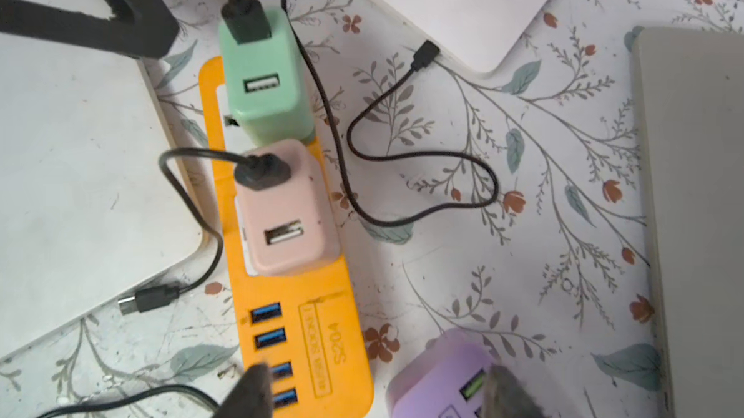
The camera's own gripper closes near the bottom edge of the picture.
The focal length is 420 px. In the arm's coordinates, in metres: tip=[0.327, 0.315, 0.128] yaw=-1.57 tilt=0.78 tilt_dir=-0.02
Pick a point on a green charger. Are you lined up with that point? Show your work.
Green charger: pixel (264, 90)
Where the gripper would land if it went straight down: (373, 344)
Gap right in the image: about -0.041 m
Gap up in the image: about 0.084 m
Image right, in the arm's axes = (cos(yaw), sin(yaw)) = (cos(-1.57), sin(-1.57)) = (0.001, -1.000)
Image up, in the arm's axes = (-sin(yaw), cos(yaw)) = (1.000, 0.001)
Move = gap right * image right + gap up * image up = -0.041 * (0.001, -1.000) + 0.084 * (1.000, 0.001) = (0.084, 0.041) m
Goal = tip + move = (0.327, 0.315) + (0.084, 0.041) = (0.411, 0.356) m
Distance to move = sqrt(0.084^2 + 0.041^2) = 0.093 m
Lined up (within 0.02 m)? 0.093 >= 0.02, so no
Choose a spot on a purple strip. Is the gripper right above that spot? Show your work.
Purple strip: pixel (446, 417)
Where the gripper would land if it went straight down: (373, 344)
Gap right in the image: about 0.029 m
Gap up in the image: about -0.022 m
Image right, in the arm's axes = (cos(yaw), sin(yaw)) = (cos(-1.57), sin(-1.57)) = (0.001, -1.000)
Image up, in the arm's axes = (-sin(yaw), cos(yaw)) = (1.000, 0.001)
Move = gap right * image right + gap up * image up = 0.029 * (0.001, -1.000) + (-0.022) * (1.000, 0.001) = (-0.022, -0.029) m
Goal = tip + move = (0.327, 0.315) + (-0.022, -0.029) = (0.305, 0.286) m
Distance to move = sqrt((-0.022)^2 + (-0.029)^2) = 0.036 m
Lined up (within 0.02 m)? 0.036 >= 0.02, so no
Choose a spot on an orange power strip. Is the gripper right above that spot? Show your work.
Orange power strip: pixel (341, 306)
Where the gripper would land if it went straight down: (373, 344)
Gap right in the image: about -0.014 m
Gap up in the image: about 0.016 m
Image right, in the arm's axes = (cos(yaw), sin(yaw)) = (cos(-1.57), sin(-1.57)) = (0.001, -1.000)
Image up, in the arm's axes = (-sin(yaw), cos(yaw)) = (1.000, 0.001)
Move = gap right * image right + gap up * image up = -0.014 * (0.001, -1.000) + 0.016 * (1.000, 0.001) = (0.016, 0.014) m
Goal = tip + move = (0.327, 0.315) + (0.016, 0.014) = (0.343, 0.329) m
Distance to move = sqrt(0.016^2 + 0.014^2) = 0.021 m
Lined up (within 0.02 m)? 0.021 >= 0.02, so no
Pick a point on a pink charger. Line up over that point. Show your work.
Pink charger: pixel (284, 208)
Where the gripper would land if it went straight down: (373, 344)
Gap right in the image: about -0.031 m
Gap up in the image: about 0.045 m
Image right, in the arm's axes = (cos(yaw), sin(yaw)) = (cos(-1.57), sin(-1.57)) = (0.001, -1.000)
Image up, in the arm's axes = (-sin(yaw), cos(yaw)) = (1.000, 0.001)
Move = gap right * image right + gap up * image up = -0.031 * (0.001, -1.000) + 0.045 * (1.000, 0.001) = (0.045, 0.031) m
Goal = tip + move = (0.327, 0.315) + (0.045, 0.031) = (0.372, 0.346) m
Distance to move = sqrt(0.045^2 + 0.031^2) = 0.055 m
Lined up before moving (within 0.02 m)? 0.055 >= 0.02, so no
